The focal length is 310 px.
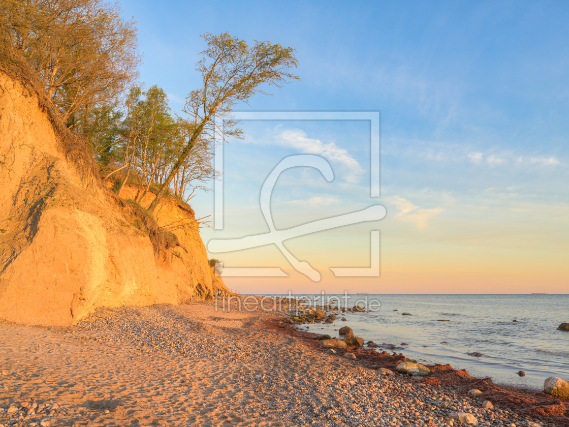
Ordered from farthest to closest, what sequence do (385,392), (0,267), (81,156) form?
(81,156) → (0,267) → (385,392)

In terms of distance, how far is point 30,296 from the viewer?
10510 mm

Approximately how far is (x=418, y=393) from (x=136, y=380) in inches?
291

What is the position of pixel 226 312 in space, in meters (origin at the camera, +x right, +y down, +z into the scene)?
(-4.66, 8.06, 25.85)

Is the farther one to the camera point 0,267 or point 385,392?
point 0,267

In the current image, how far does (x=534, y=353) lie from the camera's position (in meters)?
16.4

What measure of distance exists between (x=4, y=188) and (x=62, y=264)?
3.47 m

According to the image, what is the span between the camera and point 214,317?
21.2 meters

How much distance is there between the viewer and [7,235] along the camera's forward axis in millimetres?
11033

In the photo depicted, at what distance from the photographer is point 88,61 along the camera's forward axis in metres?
16.0

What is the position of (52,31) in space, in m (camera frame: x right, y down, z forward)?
(-9.83, -7.70, 13.74)

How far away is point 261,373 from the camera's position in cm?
907

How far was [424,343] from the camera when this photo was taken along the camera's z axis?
18718mm

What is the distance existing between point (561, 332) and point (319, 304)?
115 ft

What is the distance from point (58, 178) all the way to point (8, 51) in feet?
15.8

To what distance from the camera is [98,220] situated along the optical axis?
14191 millimetres

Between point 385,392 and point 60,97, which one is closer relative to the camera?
point 385,392

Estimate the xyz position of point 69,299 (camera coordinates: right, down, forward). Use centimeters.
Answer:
(-762, 304, 1148)

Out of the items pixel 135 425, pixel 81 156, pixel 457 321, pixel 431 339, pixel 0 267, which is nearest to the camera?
pixel 135 425

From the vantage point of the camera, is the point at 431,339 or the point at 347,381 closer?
the point at 347,381

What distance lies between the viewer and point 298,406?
6801 mm

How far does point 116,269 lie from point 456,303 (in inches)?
3000

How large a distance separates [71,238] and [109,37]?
1106 centimetres
